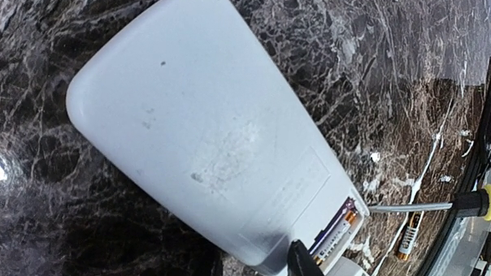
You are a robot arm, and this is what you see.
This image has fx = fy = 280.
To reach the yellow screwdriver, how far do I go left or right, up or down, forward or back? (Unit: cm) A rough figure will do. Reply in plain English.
Travel 10 cm right, 0 cm up and 1 cm forward.
